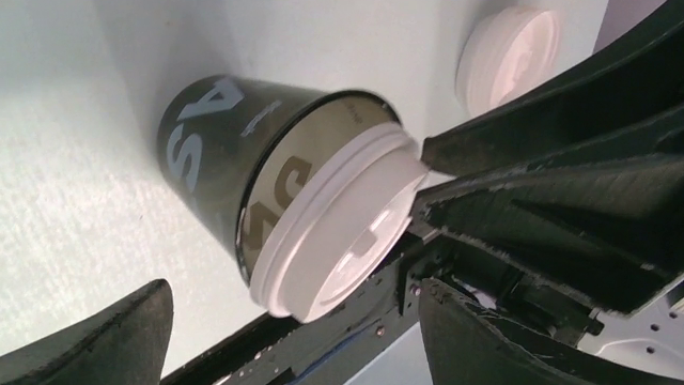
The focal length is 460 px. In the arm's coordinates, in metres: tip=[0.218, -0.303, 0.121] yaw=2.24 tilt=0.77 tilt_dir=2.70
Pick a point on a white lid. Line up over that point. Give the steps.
White lid: pixel (345, 218)
Spot straight below the gripper: (287, 282)
Gap right in the image ≈ 0.017 m
Gap up in the image ≈ 0.022 m
Image right, in the arm's axes = (cos(yaw), sin(yaw)) = (cos(2.24), sin(2.24)) = (-0.620, 0.784)
Image up, in the arm's axes = (-sin(yaw), cos(yaw)) = (-0.784, -0.620)
Move = gap right * image right + gap up * image up = 0.017 * (-0.620, 0.784) + 0.022 * (-0.784, -0.620) = (-0.028, 0.000) m
New position = tip + move = (0.218, -0.303) + (-0.028, 0.000) = (0.190, -0.303) m
Distance to move = sqrt((-0.028)^2 + 0.000^2) = 0.028 m
Already lined up (within 0.02 m)? 0.028 >= 0.02, so no
